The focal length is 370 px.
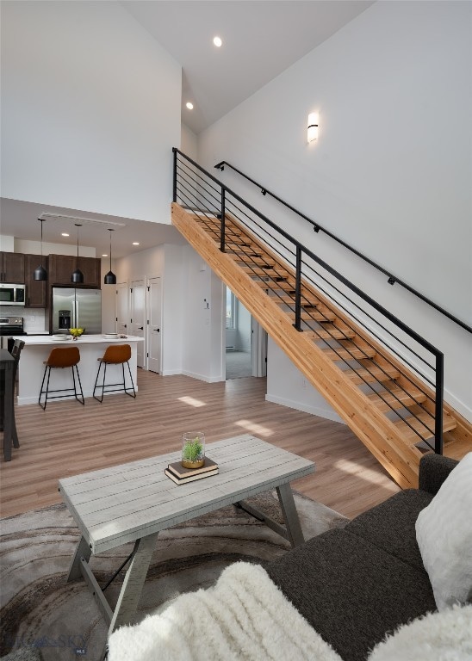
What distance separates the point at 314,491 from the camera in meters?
2.92

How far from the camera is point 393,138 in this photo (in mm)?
4105

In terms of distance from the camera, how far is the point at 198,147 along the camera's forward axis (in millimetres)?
7777

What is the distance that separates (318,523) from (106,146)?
5414 mm

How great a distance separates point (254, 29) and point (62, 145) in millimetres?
3058

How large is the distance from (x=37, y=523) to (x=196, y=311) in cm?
546

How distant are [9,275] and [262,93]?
5784mm

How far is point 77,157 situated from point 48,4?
1.96 m

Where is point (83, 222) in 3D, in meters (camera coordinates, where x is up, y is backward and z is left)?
(1.73, -6.00, 2.45)

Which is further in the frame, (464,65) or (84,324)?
(84,324)

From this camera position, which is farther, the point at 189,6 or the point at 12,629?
the point at 189,6

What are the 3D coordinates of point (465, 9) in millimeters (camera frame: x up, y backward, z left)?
(2965, -3445, -2115)

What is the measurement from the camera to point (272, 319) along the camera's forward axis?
3.98 m

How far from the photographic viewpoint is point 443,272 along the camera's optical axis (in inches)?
144

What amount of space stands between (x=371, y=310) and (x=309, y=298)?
2.90ft

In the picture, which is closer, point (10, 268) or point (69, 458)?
point (69, 458)

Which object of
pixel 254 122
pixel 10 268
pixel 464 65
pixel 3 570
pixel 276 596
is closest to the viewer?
pixel 276 596

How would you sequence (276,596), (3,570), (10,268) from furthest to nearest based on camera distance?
(10,268)
(3,570)
(276,596)

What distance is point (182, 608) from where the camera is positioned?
107 centimetres

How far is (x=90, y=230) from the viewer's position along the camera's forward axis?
6570mm

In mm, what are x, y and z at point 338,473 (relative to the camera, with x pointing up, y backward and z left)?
(-1247, -3252, -888)

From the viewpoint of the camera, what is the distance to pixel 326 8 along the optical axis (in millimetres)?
4480

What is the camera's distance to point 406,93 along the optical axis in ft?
13.0
